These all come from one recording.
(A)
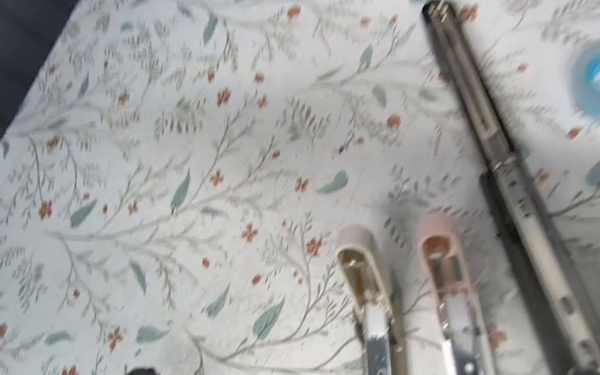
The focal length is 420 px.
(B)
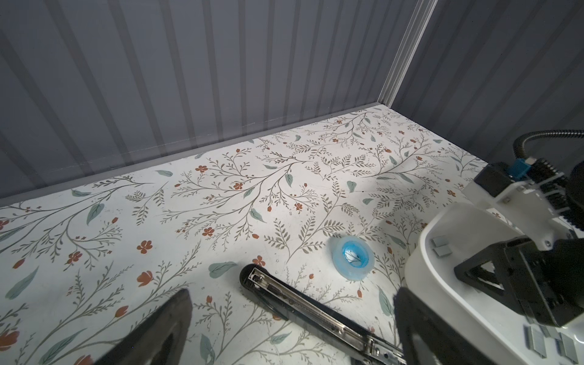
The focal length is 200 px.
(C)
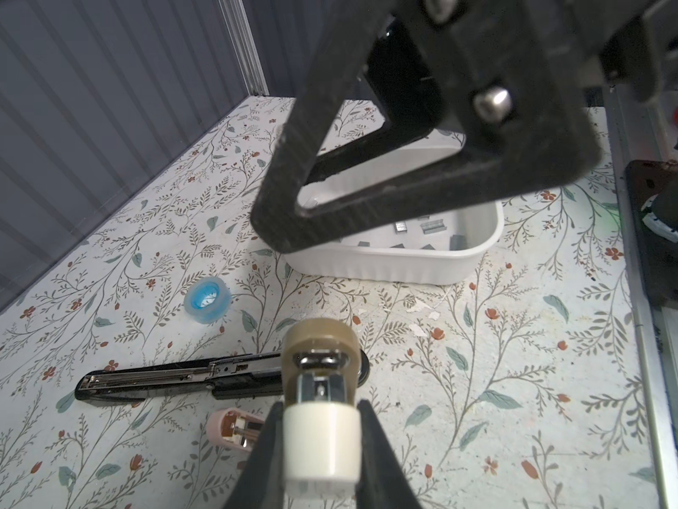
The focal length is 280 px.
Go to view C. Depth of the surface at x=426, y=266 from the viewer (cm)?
28.6 centimeters.
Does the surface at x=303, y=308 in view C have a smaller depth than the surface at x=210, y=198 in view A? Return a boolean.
True
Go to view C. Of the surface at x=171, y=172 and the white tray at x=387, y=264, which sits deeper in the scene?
The surface at x=171, y=172.
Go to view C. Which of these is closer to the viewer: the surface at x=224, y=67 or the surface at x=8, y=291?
The surface at x=8, y=291.
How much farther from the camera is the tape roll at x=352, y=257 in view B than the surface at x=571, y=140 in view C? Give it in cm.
21.3 centimeters.
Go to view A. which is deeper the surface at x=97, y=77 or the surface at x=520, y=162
The surface at x=97, y=77.
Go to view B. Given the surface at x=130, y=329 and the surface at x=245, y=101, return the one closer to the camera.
The surface at x=130, y=329.
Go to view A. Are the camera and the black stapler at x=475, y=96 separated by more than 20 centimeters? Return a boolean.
True
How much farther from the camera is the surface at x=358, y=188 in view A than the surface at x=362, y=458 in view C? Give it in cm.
24.5 centimeters.
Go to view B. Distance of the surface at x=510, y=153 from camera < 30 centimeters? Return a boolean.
False
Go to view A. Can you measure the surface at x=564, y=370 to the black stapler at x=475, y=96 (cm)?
16.5 centimeters.
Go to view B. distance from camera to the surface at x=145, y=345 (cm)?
6.5 centimeters.
